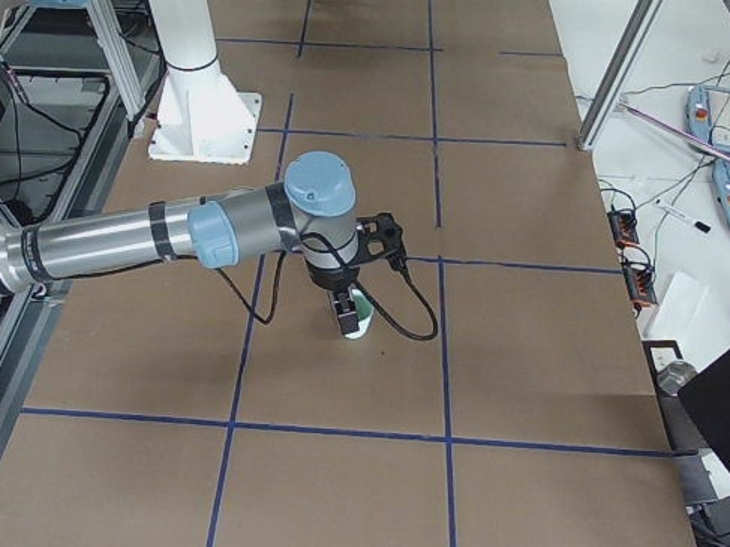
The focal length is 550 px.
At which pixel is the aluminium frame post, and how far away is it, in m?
(645, 30), 1.151 m
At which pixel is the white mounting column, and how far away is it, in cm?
(198, 114), 135.9 cm
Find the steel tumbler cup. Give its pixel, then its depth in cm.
(673, 376), 108.4 cm
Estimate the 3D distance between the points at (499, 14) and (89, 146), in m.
1.794
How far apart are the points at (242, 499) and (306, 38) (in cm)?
136.3
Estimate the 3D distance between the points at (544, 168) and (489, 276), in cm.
38.3
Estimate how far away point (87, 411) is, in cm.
103.5
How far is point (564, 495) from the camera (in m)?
0.951
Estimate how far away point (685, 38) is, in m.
1.923
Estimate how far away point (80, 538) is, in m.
0.913
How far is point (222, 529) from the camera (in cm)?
92.0
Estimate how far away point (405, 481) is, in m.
0.964
